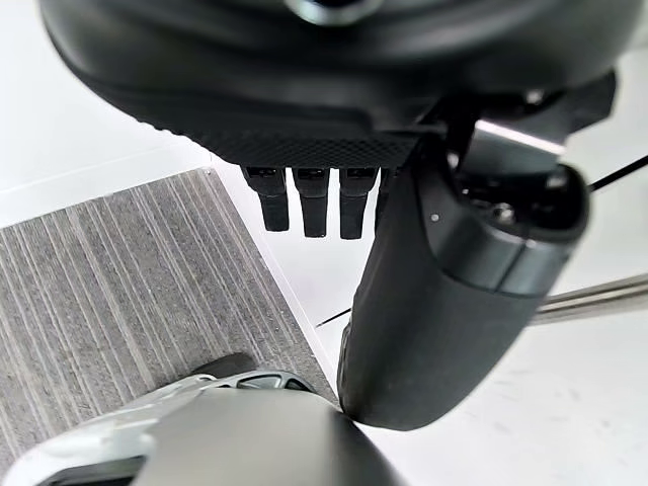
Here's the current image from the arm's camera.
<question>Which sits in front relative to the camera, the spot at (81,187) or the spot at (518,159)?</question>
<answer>the spot at (518,159)</answer>
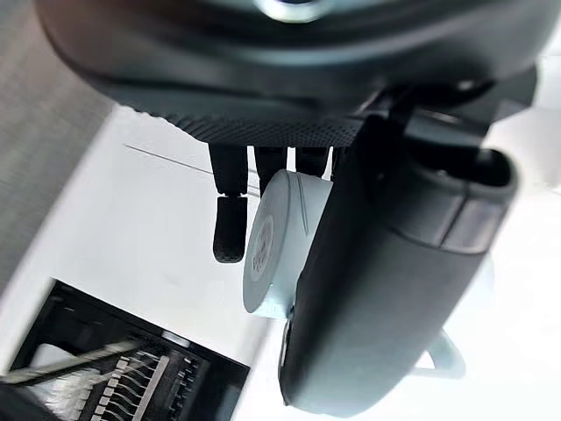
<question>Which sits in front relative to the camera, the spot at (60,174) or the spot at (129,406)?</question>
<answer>the spot at (129,406)</answer>
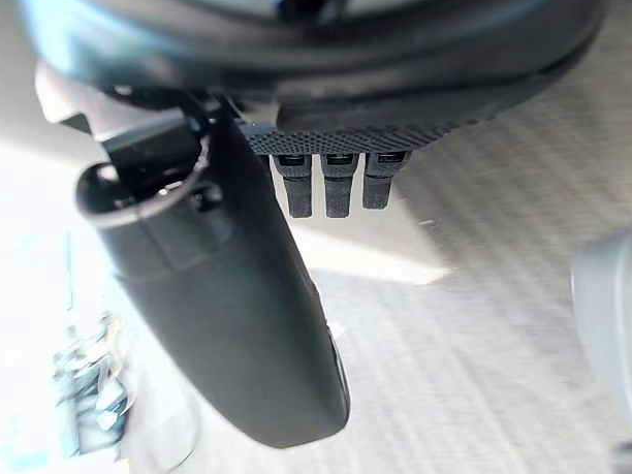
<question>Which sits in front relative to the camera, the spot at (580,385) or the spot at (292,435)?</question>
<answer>the spot at (292,435)</answer>
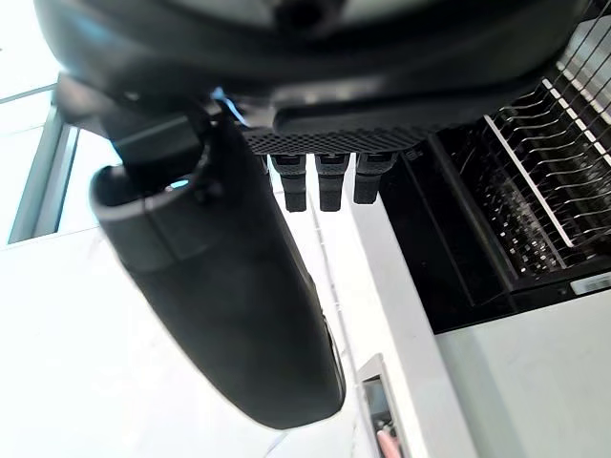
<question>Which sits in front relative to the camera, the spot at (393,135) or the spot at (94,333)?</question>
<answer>the spot at (393,135)</answer>
